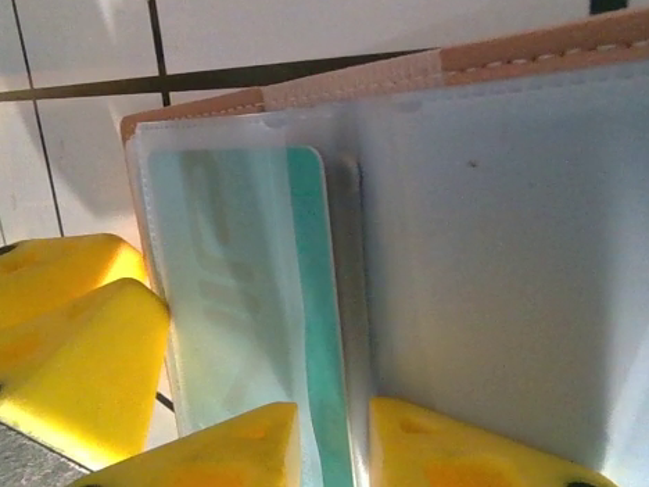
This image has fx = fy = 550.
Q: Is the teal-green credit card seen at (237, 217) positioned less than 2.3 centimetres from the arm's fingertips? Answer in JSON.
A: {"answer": false}
